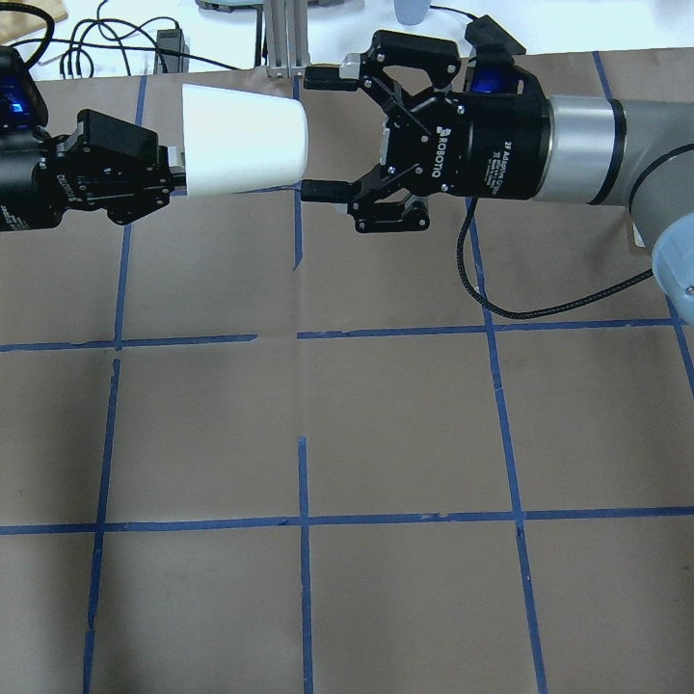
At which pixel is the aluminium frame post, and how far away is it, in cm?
(286, 20), 97.0 cm
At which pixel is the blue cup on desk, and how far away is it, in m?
(410, 13), 1.188 m
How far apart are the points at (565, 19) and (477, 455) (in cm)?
85.4
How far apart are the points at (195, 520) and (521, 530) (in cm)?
37.8
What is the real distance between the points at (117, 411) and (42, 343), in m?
0.147
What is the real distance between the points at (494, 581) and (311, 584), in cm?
20.3
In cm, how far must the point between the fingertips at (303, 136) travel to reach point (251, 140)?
6.7
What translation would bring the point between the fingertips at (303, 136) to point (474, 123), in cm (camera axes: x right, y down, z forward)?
11.7, 0.5, -4.3
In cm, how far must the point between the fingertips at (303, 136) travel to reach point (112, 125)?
14.0
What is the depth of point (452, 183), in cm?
49.4
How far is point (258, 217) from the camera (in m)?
0.961
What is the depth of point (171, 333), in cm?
90.1
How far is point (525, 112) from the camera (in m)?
0.463
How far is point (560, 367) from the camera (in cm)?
84.4
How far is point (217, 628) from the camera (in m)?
0.741
